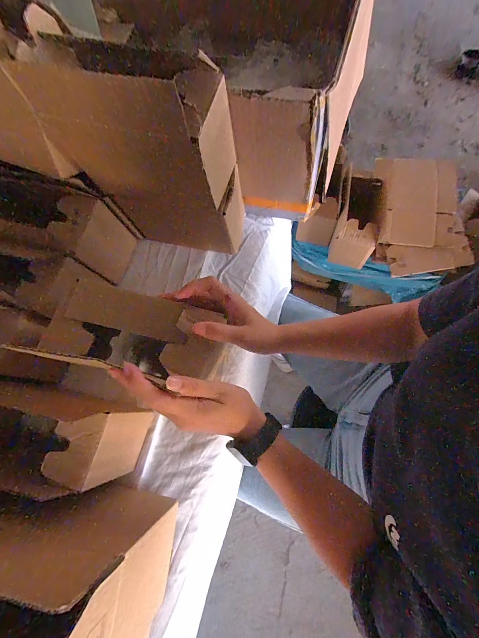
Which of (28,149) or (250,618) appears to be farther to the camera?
(250,618)

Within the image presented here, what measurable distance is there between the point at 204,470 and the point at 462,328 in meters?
0.415

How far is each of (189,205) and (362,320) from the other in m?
0.305

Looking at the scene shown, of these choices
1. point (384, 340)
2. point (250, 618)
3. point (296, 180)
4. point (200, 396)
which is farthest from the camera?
point (250, 618)

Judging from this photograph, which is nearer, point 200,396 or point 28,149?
point 200,396

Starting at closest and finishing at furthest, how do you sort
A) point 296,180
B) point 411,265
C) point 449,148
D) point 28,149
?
point 28,149, point 296,180, point 411,265, point 449,148

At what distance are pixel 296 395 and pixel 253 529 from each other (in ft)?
1.696

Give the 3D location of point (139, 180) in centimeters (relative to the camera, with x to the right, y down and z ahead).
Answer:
(-13.2, -18.5, 40.1)

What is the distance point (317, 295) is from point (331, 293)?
0.054 m

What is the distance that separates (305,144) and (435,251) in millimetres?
503

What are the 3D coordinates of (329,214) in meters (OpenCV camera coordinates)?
(0.232, -0.258, 0.677)

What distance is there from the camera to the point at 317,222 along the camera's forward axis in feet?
2.330

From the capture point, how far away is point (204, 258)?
528 millimetres

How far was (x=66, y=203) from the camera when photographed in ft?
1.438

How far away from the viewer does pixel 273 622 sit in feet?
2.653

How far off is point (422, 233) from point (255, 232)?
1.553 ft

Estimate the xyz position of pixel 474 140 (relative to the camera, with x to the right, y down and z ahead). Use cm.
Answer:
(118.2, -88.1, 130.2)

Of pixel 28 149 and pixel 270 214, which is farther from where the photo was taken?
pixel 270 214

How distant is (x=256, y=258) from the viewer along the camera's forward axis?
524 millimetres

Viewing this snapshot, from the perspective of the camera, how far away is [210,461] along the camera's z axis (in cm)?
41.7

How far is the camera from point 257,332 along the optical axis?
32.8cm

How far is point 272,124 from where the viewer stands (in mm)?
368

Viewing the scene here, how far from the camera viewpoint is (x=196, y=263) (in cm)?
53.0
